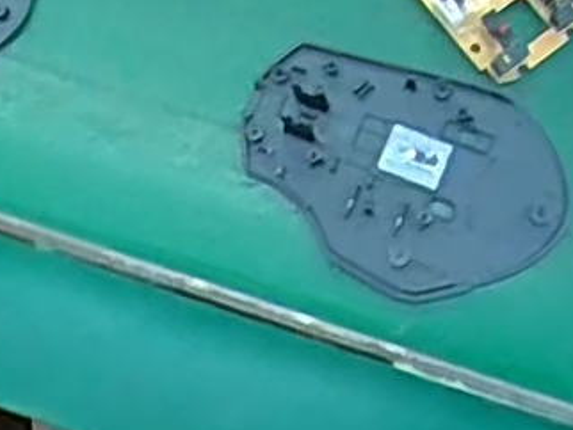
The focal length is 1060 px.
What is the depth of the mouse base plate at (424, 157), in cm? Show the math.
Opposite edges: (245, 172), (564, 172)
Real span: about 10.7 cm
Span in the image = 564 - 245 = 319 px
Depth = focal length * real span / span in the image = 1060 * 10.7 / 319 = 35.6 cm
